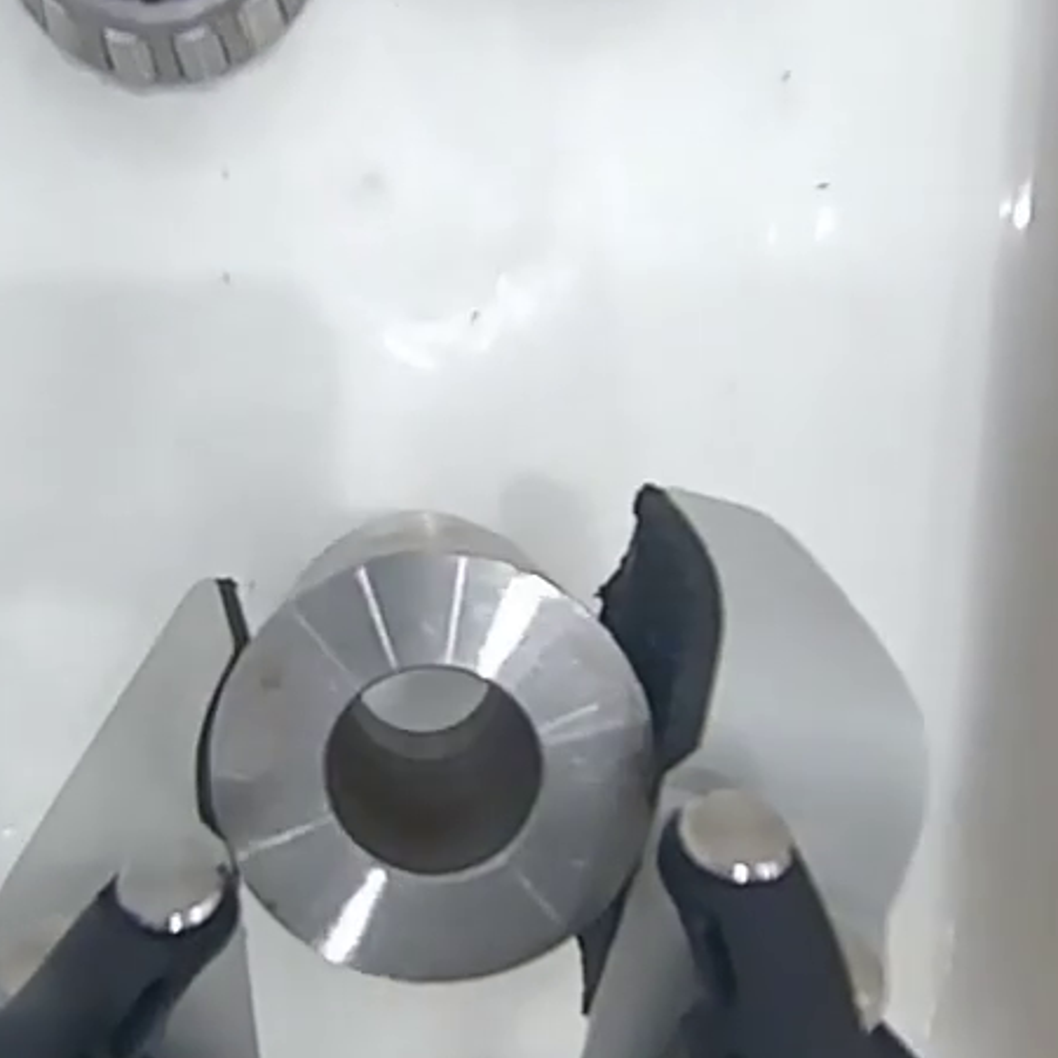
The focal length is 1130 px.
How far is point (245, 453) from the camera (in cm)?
14.4
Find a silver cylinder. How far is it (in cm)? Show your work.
Location: (451, 838)
Opposite edges: (299, 935), (568, 595)
Span in pixels = sqrt((568 - 299)^2 + (935 - 595)^2) = 434 px
True span: about 3.9 cm
Depth = focal length * true span / span in pixels = 1130 * 3.9 / 434 = 10.2 cm
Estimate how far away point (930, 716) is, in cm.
15.6
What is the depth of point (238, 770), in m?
0.10
